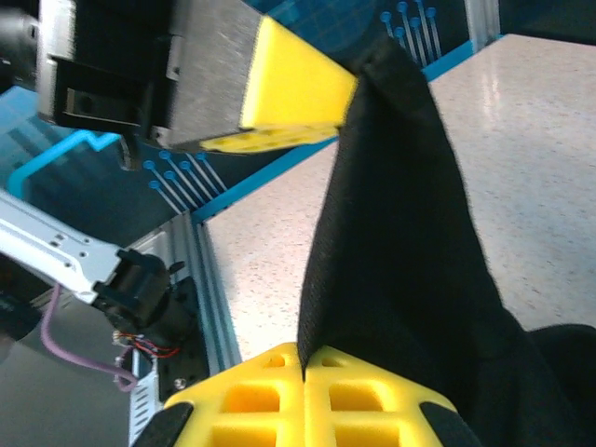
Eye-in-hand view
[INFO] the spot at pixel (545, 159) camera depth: 46.2 centimeters
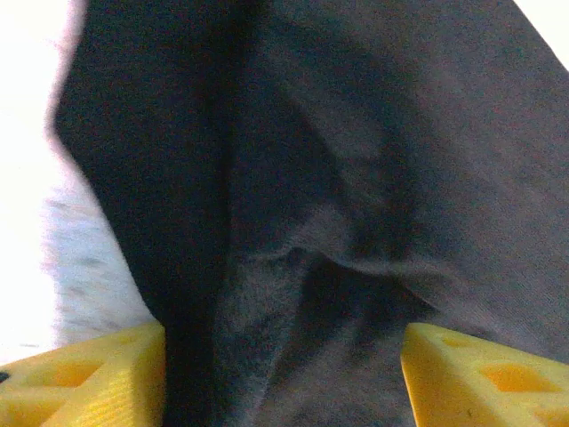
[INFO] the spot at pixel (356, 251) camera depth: 10.0 centimeters
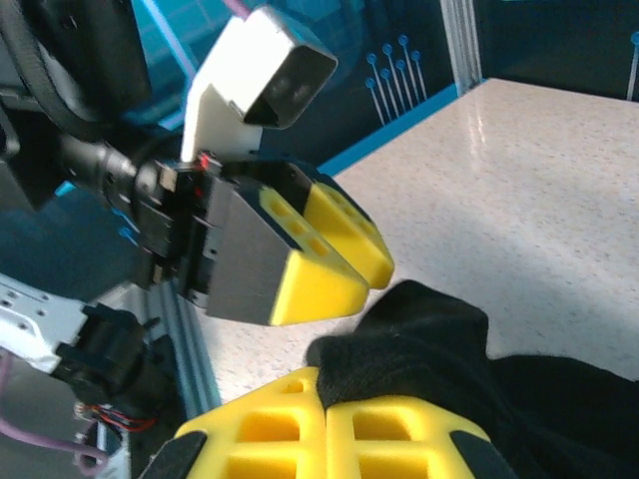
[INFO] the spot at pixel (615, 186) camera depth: 46.4 centimeters
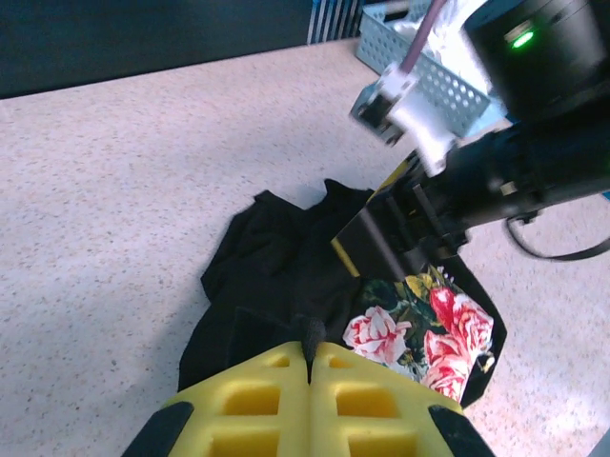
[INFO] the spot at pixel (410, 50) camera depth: 21.9 centimeters
